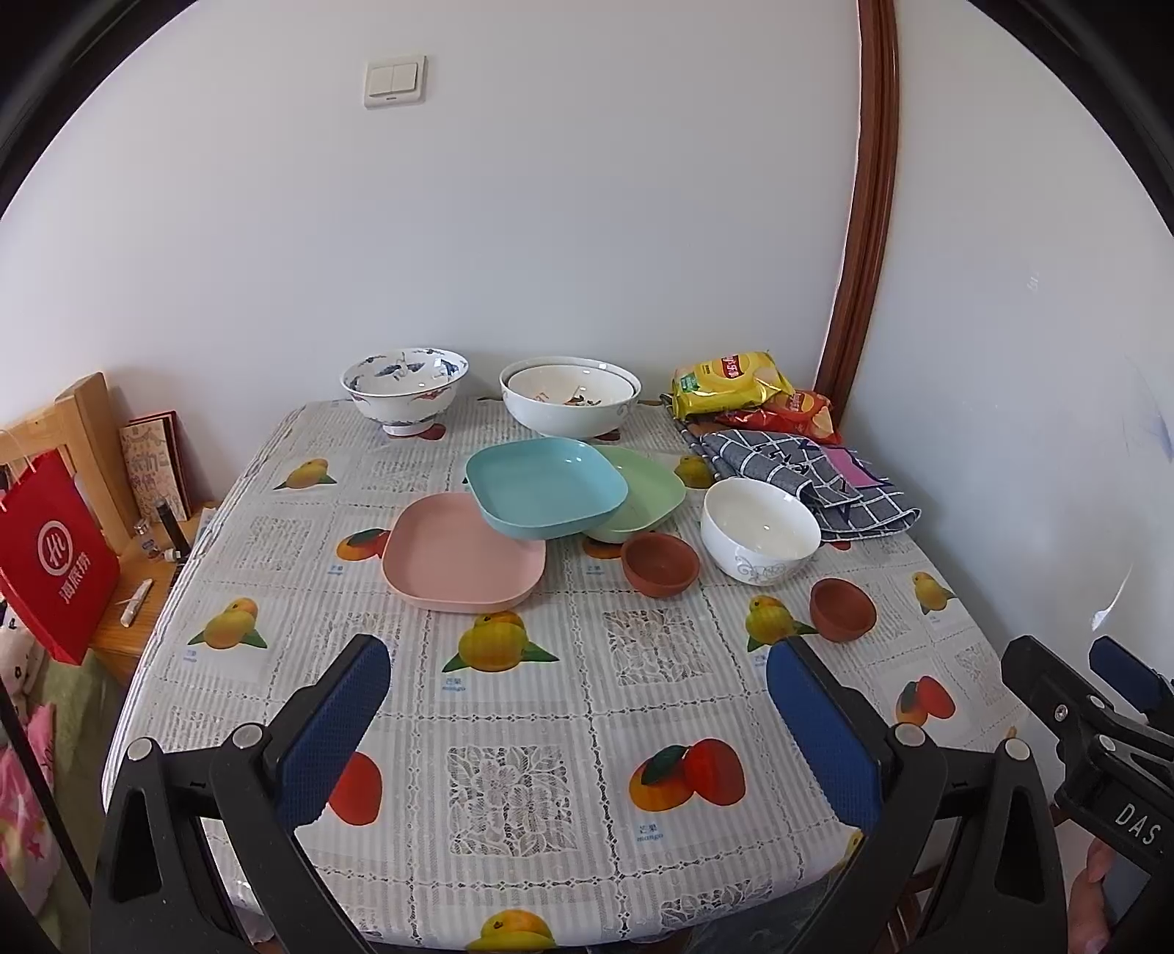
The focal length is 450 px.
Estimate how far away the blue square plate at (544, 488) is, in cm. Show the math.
Actual size ≈ 13.9 cm
Edges: (477, 500), (620, 475)
Size in pixels = √((620 − 477)² + (500 − 475)²) = 145 px
Depth = focal length × actual size ÷ size in pixels = 450 × 13.9 ÷ 145 = 43.1 cm
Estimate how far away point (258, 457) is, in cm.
51.2
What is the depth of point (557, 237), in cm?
58.9
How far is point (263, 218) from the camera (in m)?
0.462
